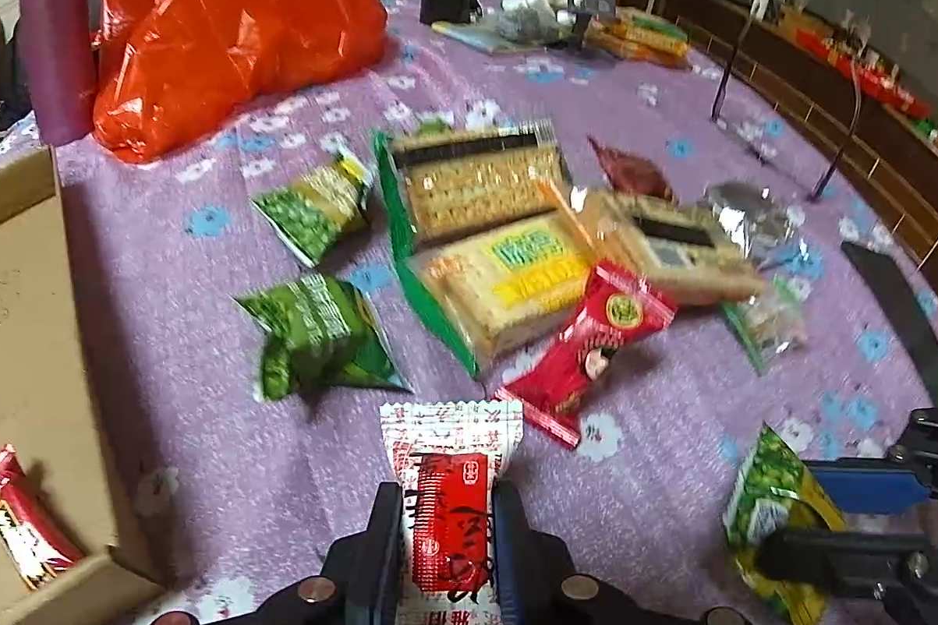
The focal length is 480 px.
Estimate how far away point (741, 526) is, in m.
0.114
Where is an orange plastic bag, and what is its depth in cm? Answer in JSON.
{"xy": [226, 1], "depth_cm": 22.5}
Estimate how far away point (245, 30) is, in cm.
24.8
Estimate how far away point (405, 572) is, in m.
0.105
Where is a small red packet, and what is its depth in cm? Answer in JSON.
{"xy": [621, 308], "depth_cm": 16.0}
